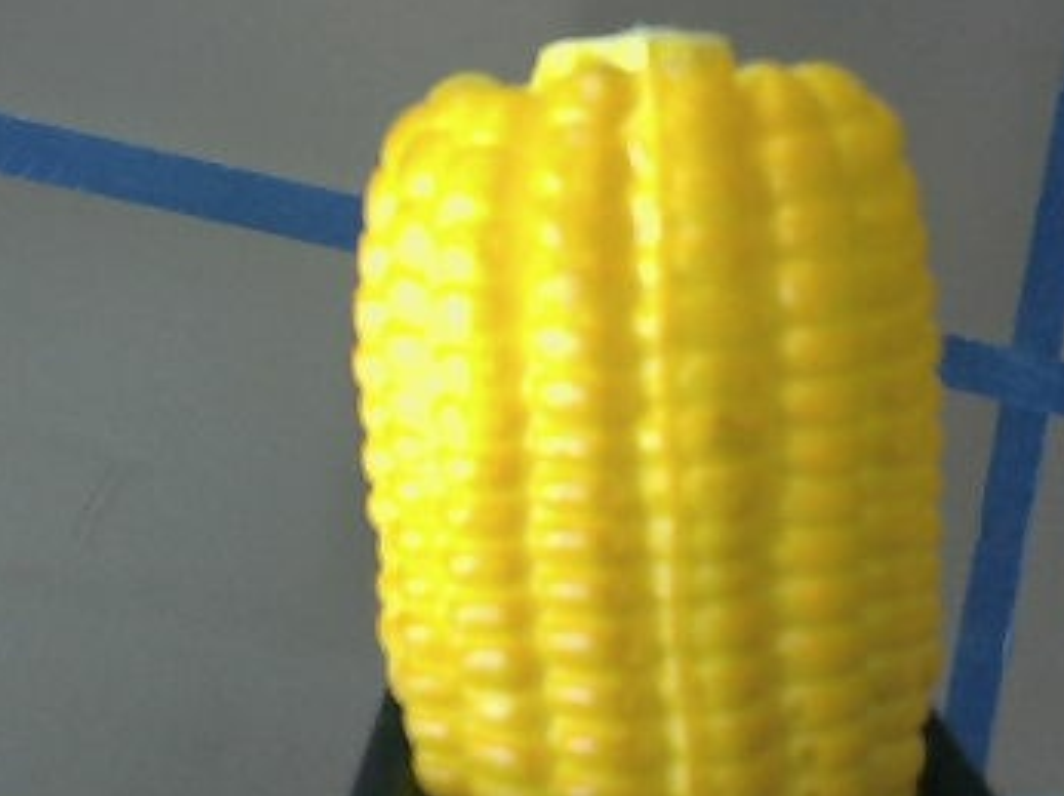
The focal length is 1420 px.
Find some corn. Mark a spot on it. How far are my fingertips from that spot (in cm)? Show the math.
Where the fingertips would meet: at (641, 730), depth ≈ 16.0 cm
Corn: at (650, 354), depth ≈ 11.0 cm
Ahead = object depth − fingertip depth = 11.0 − 16.0 = -5.0 cm
Right of the fingertips ≈ -0.3 cm
Down from the fingertips ≈ -4.7 cm
Total distance = √(ahead² + right² + down²) = √((-5.0)² + (-0.3)² + (-4.7)²) = 6.9 cm
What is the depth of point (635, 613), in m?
0.111
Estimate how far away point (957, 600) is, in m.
0.255
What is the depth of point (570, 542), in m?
0.111
